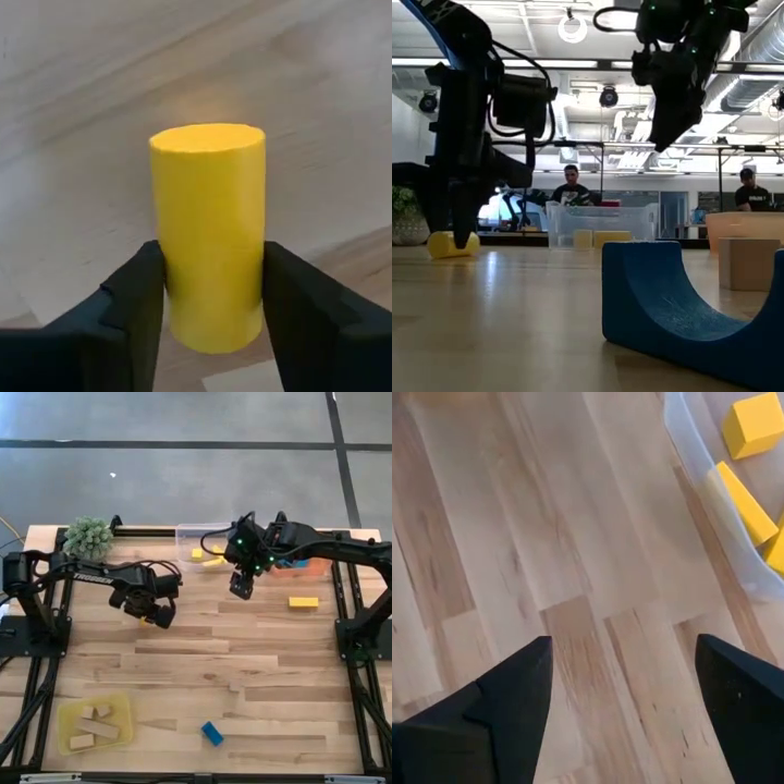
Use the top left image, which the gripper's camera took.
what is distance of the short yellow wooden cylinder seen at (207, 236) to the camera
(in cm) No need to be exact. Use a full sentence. Looking through the camera, the short yellow wooden cylinder seen at (207, 236) is about 9 centimetres away.
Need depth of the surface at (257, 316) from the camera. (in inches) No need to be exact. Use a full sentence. The range from the camera to the surface at (257, 316) is 4 inches.
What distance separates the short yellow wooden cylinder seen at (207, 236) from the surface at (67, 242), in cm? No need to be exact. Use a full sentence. From the short yellow wooden cylinder seen at (207, 236) to the surface at (67, 242) it is 5 centimetres.
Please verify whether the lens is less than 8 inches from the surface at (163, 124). yes
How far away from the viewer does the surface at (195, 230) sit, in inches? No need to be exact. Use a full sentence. Relative to the camera, the surface at (195, 230) sits at a depth of 4 inches.
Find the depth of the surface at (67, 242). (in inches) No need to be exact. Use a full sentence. The distance from the camera to the surface at (67, 242) is 5 inches.
